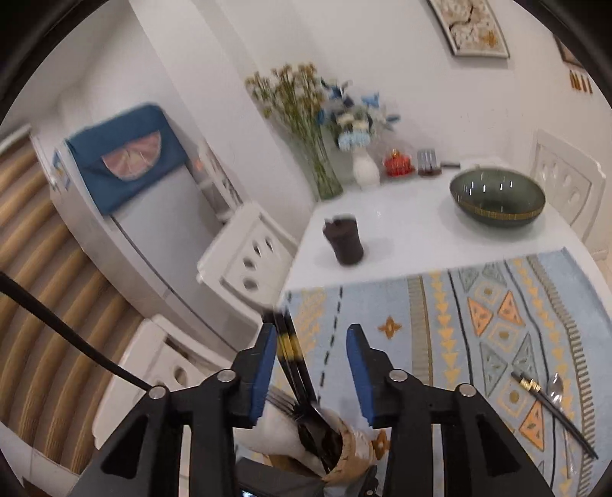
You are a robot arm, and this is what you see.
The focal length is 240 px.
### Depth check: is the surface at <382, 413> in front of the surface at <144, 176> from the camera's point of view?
yes

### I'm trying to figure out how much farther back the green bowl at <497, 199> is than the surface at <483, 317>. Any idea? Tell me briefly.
128 millimeters behind.

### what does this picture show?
a two-fingered gripper over a white dining table with a patterned cloth, utensils, a bowl and vases of flowers, with white chairs around it.

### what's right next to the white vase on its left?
a clear glass vase of dried-looking flowers

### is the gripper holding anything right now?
it doesn't look like it's gripping anything, though its open jaws are close to a container with utensils in it.

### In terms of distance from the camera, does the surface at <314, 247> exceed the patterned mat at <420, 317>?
yes

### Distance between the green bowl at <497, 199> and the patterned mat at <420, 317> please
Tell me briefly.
Around 391 millimeters.

